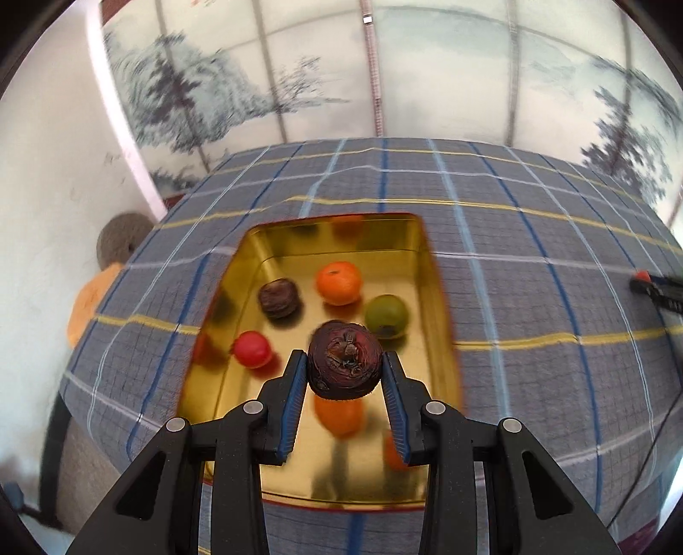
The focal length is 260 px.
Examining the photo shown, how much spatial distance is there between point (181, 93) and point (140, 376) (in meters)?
1.39

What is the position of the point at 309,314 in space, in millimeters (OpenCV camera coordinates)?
(-30, 23, 239)

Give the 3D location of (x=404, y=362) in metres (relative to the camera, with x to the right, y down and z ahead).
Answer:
(0.049, 0.058, 0.197)

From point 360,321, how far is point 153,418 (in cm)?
21.7

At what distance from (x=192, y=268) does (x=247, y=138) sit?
1097mm

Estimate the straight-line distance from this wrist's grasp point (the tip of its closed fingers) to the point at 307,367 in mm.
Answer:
24

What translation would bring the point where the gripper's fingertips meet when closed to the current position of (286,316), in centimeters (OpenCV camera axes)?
(-5.2, -0.9, 11.0)

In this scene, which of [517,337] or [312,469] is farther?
[517,337]

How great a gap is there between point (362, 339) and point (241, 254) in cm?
17.4

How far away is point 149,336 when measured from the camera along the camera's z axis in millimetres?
238

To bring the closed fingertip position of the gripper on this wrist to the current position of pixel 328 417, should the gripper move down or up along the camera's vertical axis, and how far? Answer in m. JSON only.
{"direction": "down", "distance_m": 0.045}

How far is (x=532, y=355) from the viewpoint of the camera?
0.18m

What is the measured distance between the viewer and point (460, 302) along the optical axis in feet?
0.74

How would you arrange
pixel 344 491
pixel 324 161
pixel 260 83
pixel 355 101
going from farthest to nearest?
pixel 260 83 → pixel 355 101 → pixel 324 161 → pixel 344 491

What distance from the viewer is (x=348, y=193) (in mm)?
373

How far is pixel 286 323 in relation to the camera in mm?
235

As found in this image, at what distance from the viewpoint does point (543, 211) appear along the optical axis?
1.006 ft

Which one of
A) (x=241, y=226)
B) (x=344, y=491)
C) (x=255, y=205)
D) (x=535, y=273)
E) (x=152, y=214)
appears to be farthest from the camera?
(x=152, y=214)

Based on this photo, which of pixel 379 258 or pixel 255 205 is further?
pixel 255 205

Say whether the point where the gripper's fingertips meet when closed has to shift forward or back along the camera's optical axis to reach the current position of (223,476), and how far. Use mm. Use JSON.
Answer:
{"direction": "back", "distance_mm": 86}

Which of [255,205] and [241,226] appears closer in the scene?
[241,226]

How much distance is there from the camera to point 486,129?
71.6 cm

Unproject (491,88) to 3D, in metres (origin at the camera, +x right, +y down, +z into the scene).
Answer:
(0.511, -0.688, 0.591)

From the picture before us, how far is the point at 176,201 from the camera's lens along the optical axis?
55.27 inches

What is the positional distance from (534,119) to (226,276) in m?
1.07

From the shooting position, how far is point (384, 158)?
0.46 metres

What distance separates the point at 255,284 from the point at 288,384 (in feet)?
0.65
